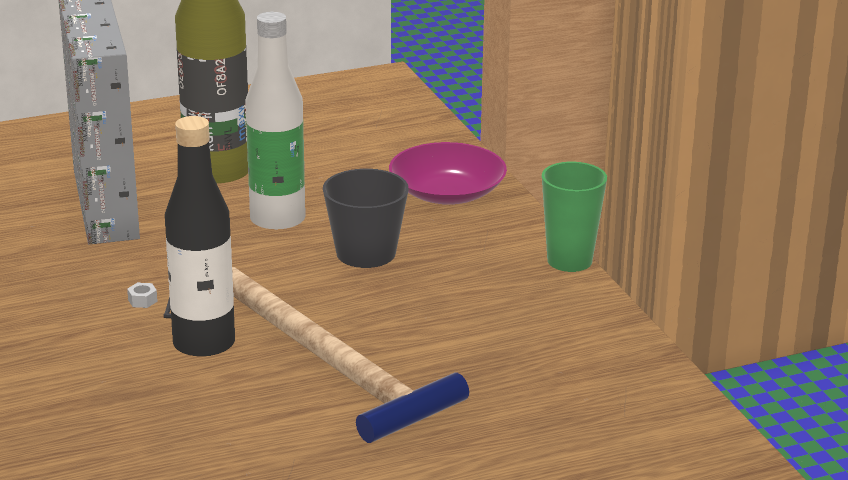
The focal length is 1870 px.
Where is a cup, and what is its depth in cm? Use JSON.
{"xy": [572, 213], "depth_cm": 188.9}
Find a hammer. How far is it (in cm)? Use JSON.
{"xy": [355, 366], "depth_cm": 172.7}
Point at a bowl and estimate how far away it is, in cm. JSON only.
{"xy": [449, 171], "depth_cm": 211.5}
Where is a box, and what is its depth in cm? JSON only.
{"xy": [100, 119], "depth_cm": 190.5}
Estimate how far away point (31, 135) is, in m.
2.199
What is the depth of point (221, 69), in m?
2.031
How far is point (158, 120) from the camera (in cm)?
223.8
